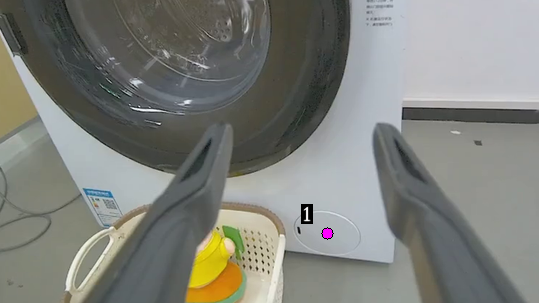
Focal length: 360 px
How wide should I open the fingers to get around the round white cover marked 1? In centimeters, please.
12
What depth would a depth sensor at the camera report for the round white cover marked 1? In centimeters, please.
61
